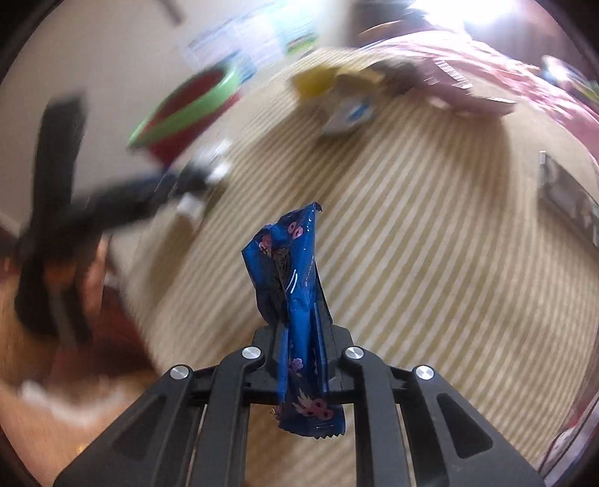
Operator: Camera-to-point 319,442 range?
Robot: 10.6 cm
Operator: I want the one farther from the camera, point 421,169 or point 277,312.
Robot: point 421,169
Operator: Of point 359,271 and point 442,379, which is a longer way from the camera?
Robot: point 359,271
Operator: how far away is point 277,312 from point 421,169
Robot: 15.4 cm
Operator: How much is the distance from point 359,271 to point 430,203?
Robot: 7.4 cm
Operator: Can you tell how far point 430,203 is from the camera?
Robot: 14.6 cm
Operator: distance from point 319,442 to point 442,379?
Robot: 9.4 cm
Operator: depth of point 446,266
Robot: 12.6 cm
